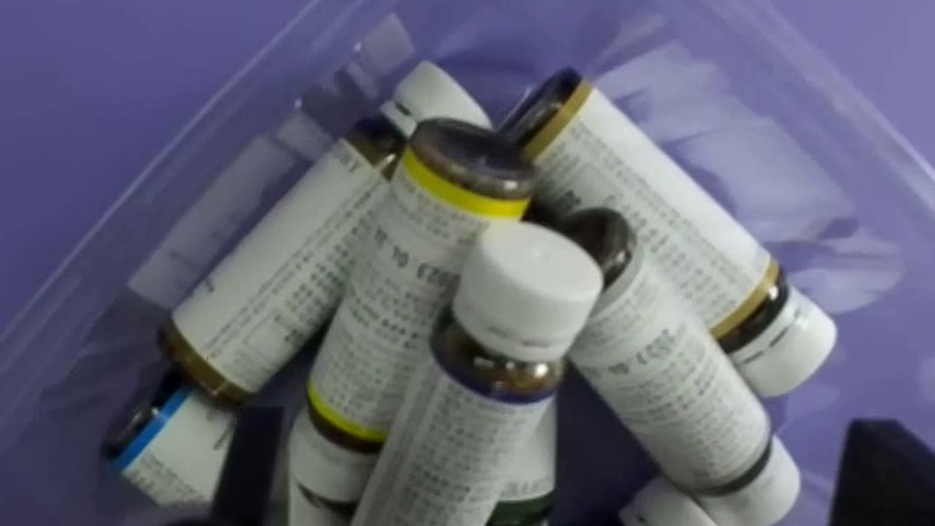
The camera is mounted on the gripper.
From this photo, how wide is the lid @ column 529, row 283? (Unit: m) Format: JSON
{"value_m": 0.021}
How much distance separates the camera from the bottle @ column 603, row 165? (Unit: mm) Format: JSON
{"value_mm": 197}
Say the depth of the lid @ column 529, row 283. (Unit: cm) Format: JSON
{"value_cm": 16.2}
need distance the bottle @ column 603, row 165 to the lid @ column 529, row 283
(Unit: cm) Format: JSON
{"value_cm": 4.7}
